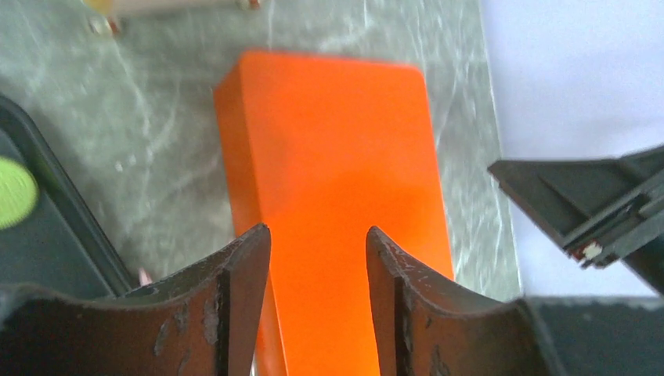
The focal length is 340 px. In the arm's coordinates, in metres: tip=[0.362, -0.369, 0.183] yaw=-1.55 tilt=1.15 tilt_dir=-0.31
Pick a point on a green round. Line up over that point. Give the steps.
Green round: pixel (19, 191)
Where the gripper would land: (207, 233)
Error right in the image ≈ -0.119 m
Error up in the image ≈ 0.023 m
Image right, in the arm's axes = (cos(yaw), sin(yaw)) = (cos(-1.55), sin(-1.55)) = (0.021, -1.000)
Image up, in the arm's axes = (-sin(yaw), cos(yaw)) = (1.000, 0.021)
Move = error right × image right + error up × image up = -0.119 × (0.021, -1.000) + 0.023 × (1.000, 0.021) = (0.021, 0.119) m
New position = tip + move = (0.362, -0.369) + (0.021, 0.119) = (0.383, -0.250) m
Distance to move = √(0.021² + 0.119²) = 0.121 m
Lined up already (within 0.02 m)? 0.121 ≥ 0.02, so no
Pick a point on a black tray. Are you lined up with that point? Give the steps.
Black tray: pixel (59, 254)
Where the gripper would land: (207, 233)
Error right in the image ≈ -0.096 m
Error up in the image ≈ -0.017 m
Image right, in the arm's axes = (cos(yaw), sin(yaw)) = (cos(-1.55), sin(-1.55)) = (0.021, -1.000)
Image up, in the arm's axes = (-sin(yaw), cos(yaw)) = (1.000, 0.021)
Move = error right × image right + error up × image up = -0.096 × (0.021, -1.000) + (-0.017) × (1.000, 0.021) = (-0.019, 0.096) m
New position = tip + move = (0.362, -0.369) + (-0.019, 0.096) = (0.343, -0.273) m
Distance to move = √((-0.019)² + 0.096²) = 0.098 m
Lined up (within 0.02 m)? 0.098 ≥ 0.02, so no
